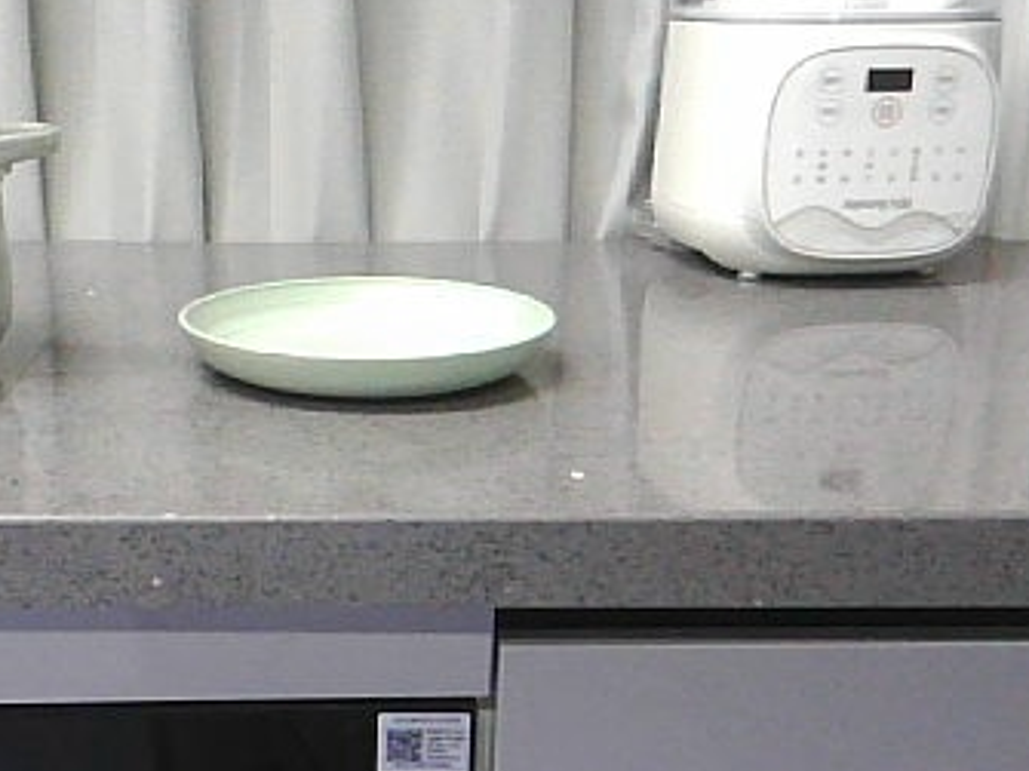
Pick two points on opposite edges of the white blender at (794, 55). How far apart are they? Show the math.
Physical span ≈ 20.9 cm
Edges: (667, 54), (992, 58)
Span in the image = √((992 - 667)² + (58 - 54)²) = 325 px
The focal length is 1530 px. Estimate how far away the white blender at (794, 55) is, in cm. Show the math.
Distance from the camera = focal length × physical span / span in the image = 1530 × 20.9 / 325 = 98.4 cm
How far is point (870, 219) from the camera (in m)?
0.989
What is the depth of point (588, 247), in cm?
116.5
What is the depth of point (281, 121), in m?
1.181
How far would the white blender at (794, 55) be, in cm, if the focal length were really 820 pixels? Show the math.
Distance from the camera = focal length × physical span / span in the image = 820 × 20.9 / 325 = 52.7 cm
